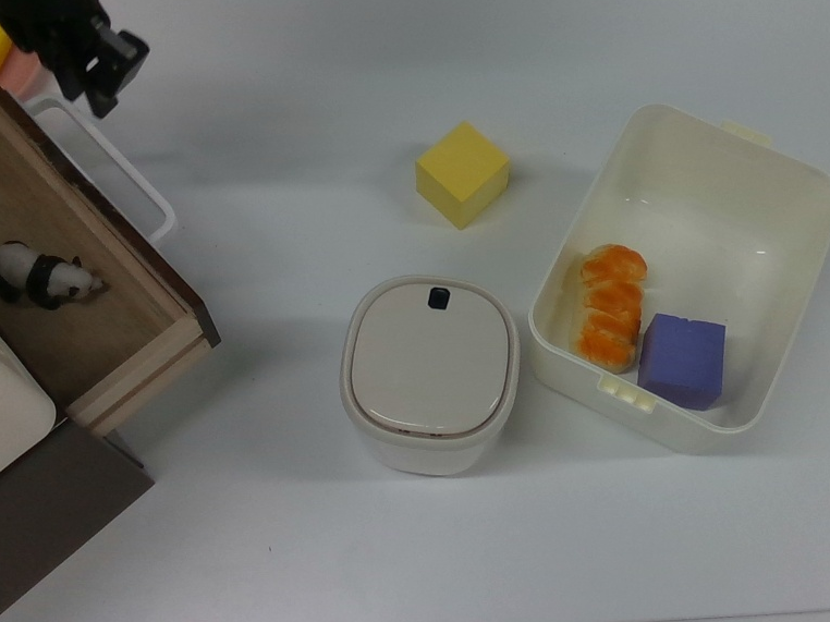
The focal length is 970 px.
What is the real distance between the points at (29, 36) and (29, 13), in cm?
7.0
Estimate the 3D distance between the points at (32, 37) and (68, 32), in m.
0.040
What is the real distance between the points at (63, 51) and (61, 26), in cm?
2.3
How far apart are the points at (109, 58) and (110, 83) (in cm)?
2.5
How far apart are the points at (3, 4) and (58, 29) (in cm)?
4.3
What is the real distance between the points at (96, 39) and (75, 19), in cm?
1.9
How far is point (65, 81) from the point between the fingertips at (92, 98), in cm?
2.5
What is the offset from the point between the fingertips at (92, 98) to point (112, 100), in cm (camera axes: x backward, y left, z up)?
1.4, -2.1, -0.4
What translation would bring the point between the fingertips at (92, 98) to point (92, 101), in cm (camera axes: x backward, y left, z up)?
2.5, -1.0, -0.6
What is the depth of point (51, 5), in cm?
61.3
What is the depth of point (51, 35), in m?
0.655
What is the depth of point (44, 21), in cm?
62.2
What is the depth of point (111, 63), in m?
0.658
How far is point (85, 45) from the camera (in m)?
0.661
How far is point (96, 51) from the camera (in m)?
0.691
